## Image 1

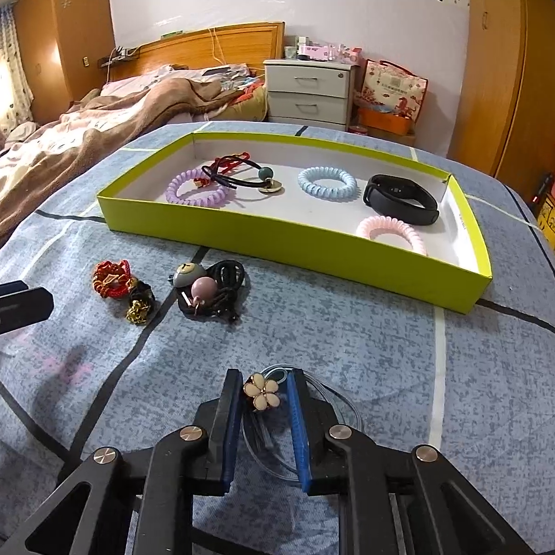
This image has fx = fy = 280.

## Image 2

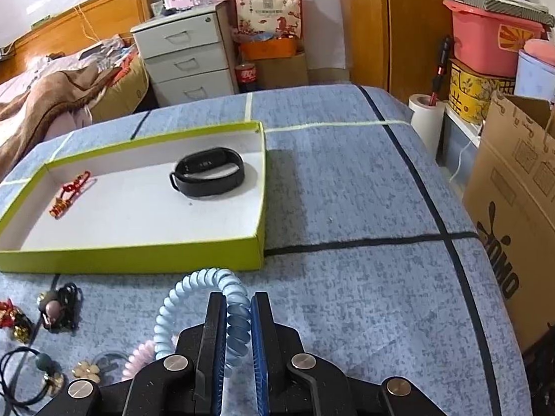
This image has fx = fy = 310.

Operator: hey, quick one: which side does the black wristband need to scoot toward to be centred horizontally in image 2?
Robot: right
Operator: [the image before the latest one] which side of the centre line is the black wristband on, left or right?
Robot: right
